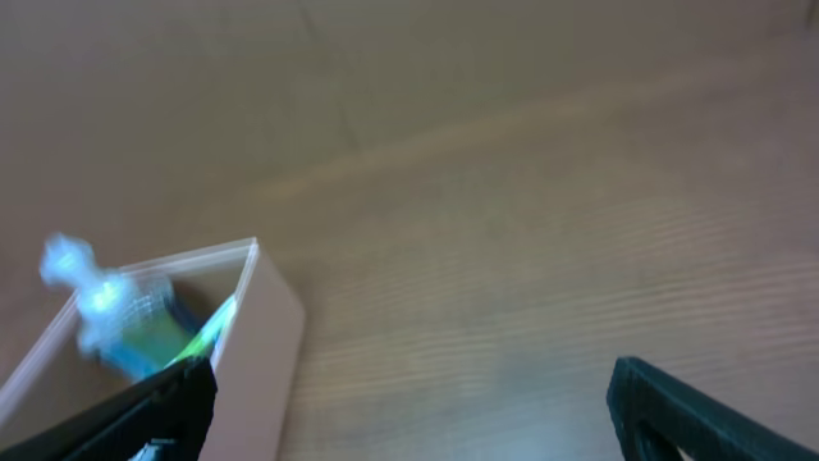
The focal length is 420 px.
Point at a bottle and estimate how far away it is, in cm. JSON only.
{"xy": [132, 333], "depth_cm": 34.4}
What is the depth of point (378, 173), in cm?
60.7
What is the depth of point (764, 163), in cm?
41.5
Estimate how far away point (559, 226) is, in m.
0.429
